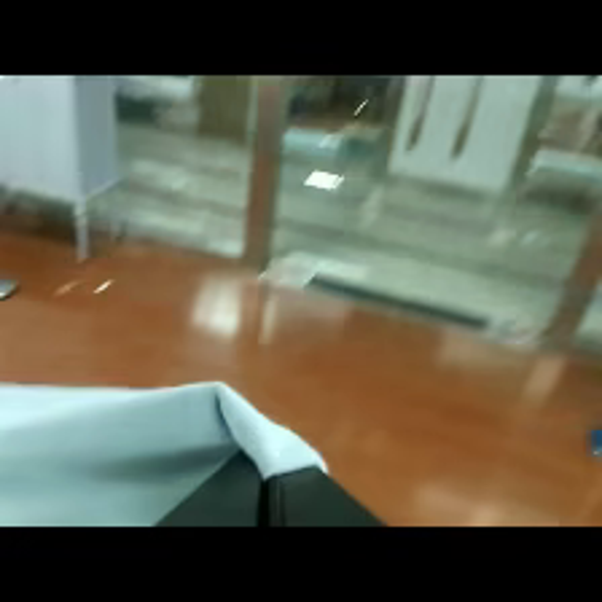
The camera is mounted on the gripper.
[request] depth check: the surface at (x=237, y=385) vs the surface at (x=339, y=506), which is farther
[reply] the surface at (x=237, y=385)
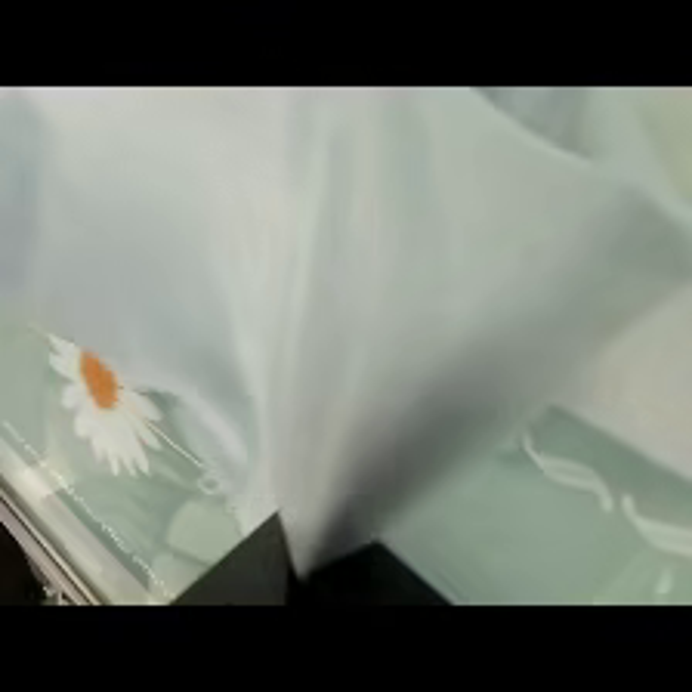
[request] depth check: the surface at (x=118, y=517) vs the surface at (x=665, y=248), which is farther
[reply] the surface at (x=118, y=517)
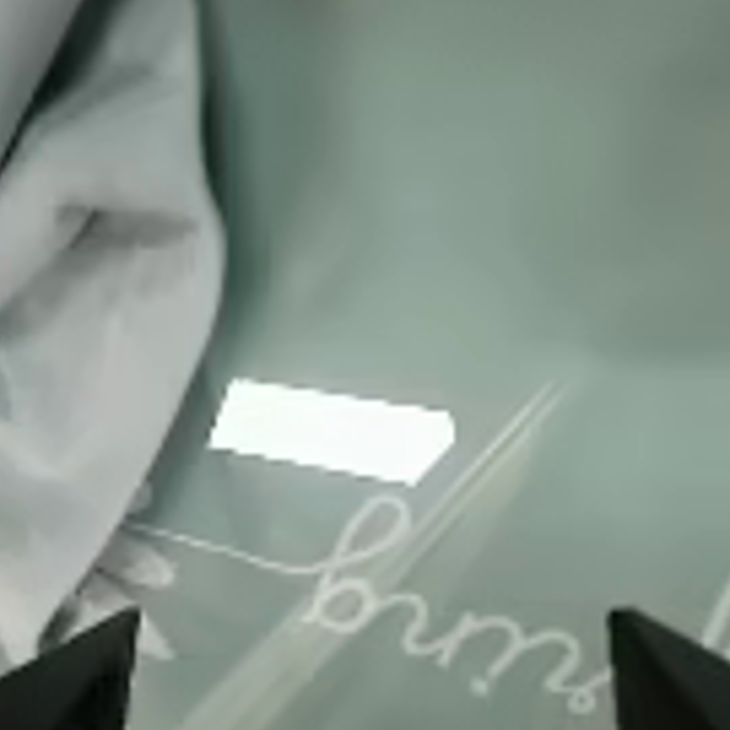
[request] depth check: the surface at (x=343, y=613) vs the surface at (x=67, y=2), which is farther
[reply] the surface at (x=343, y=613)
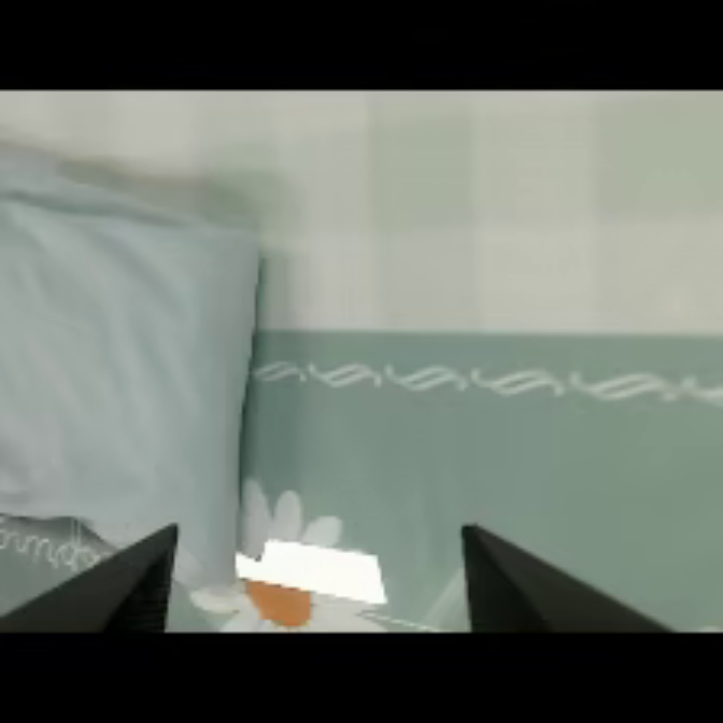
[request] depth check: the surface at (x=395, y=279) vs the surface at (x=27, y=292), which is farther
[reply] the surface at (x=27, y=292)
